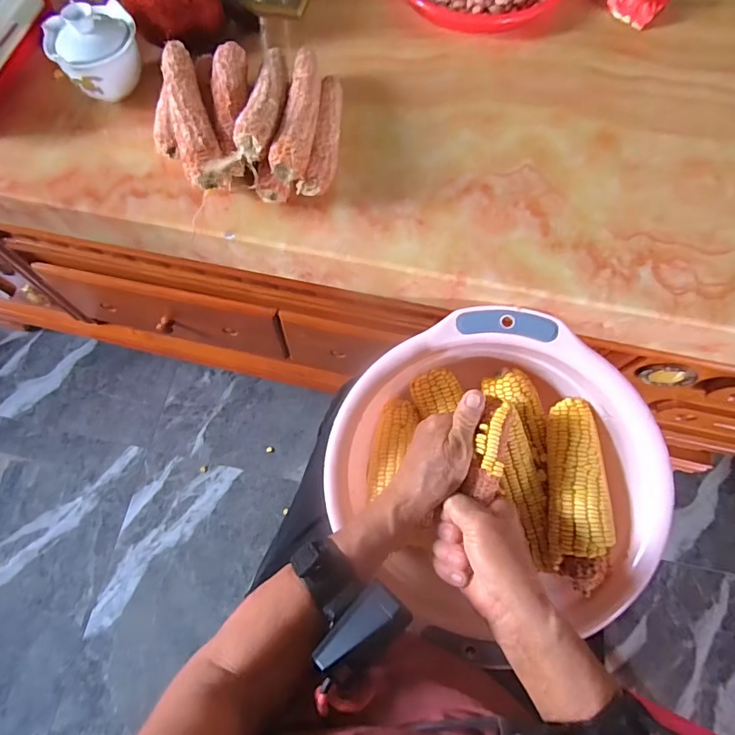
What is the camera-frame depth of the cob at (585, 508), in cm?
40.1
